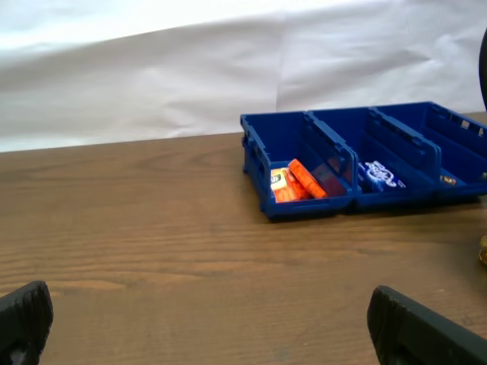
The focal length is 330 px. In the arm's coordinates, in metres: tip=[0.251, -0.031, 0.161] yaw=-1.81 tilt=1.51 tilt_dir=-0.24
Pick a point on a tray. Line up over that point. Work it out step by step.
Tray: at (292, 207)
Where the gripper would land: below the image
Error right in the image: about 0.083 m
Error up in the image: about 0.249 m
Image right, in the arm's axes = (cos(yaw), sin(yaw)) = (cos(-1.81), sin(-1.81)) = (-0.237, -0.972)
Image up, in the arm's axes = (-sin(yaw), cos(yaw)) = (0.972, -0.237)
Move = error right * image right + error up * image up = 0.083 * (-0.237, -0.972) + 0.249 * (0.972, -0.237) = (0.222, -0.140) m
Target = tip + move = (0.251, -0.031) + (0.222, -0.140) = (0.473, -0.171) m
Distance to move = sqrt(0.222^2 + (-0.140)^2) = 0.262 m
Lined up before the move (within 0.02 m)? 0.262 >= 0.02, so no
